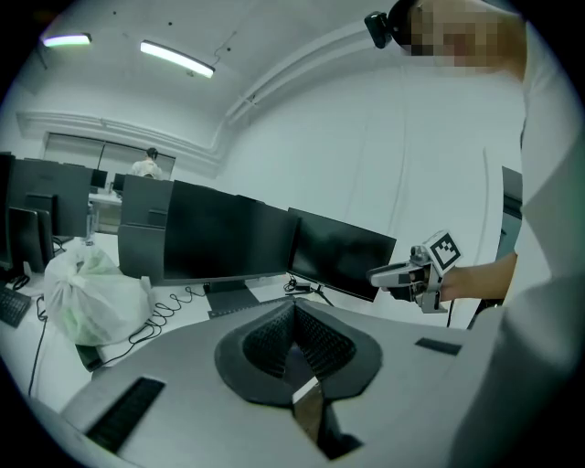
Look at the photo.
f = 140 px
Query: Out of the point at (168, 222) and the point at (201, 170), which one is the farther away?
Result: point at (201, 170)
Query: Kindly provide the distance between the point at (239, 156) and the point at (193, 164). Measure in inches. Digits only.
Result: 46.7
Query: Give the depth of the point at (221, 304) relative to the camera. Measure in inches. Digits only.
Result: 19.0
Query: The point at (193, 164) vs the point at (176, 208): how much deeper into the scene is the first in inches? Digits only.
Result: 82.5
Query: Camera distance of the point at (239, 156) in inches? Digits only.
Result: 90.2
